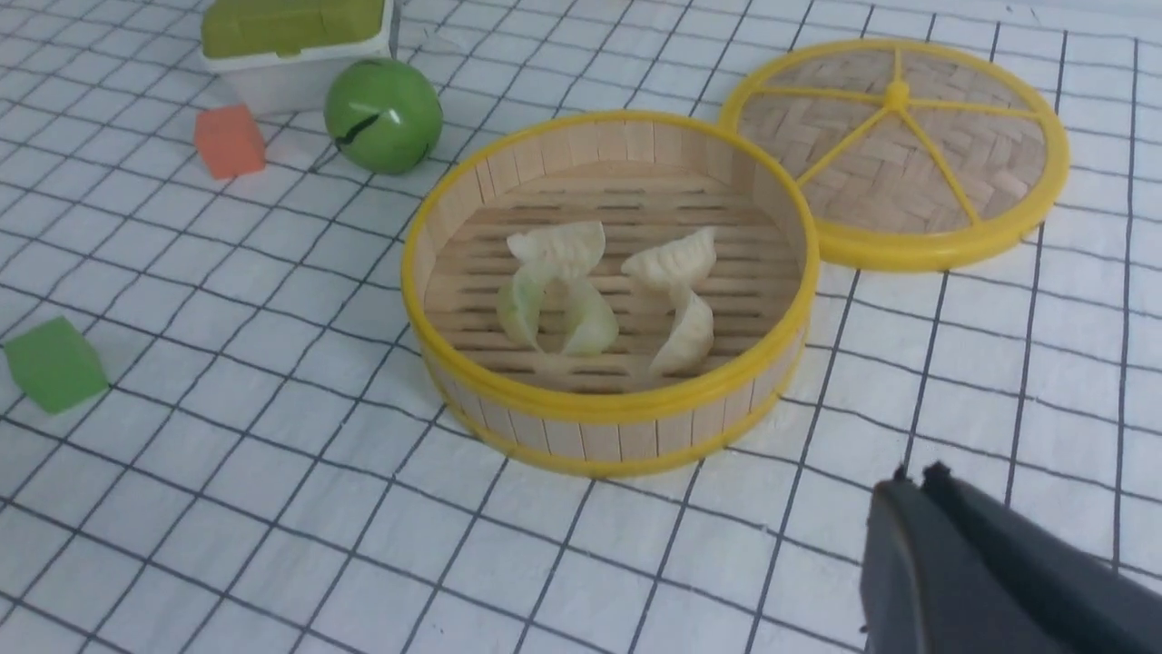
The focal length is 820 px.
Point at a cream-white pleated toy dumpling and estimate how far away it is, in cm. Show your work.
Pixel: (675, 264)
Edges: (636, 280), (715, 250)
Span in the image = sqrt((715 - 636)^2 + (280 - 250)^2) = 85 px
Physical span ≈ 4.6 cm
Distance from the camera = focal length * physical span / span in the image = 820 * 4.6 / 85 = 44.4 cm
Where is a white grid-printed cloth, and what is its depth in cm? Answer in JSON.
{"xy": [260, 510], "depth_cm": 41.7}
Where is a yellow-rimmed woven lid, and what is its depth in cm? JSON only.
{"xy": [918, 142], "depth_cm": 50.6}
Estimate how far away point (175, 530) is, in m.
0.412
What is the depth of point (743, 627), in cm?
36.6
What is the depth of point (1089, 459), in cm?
39.9
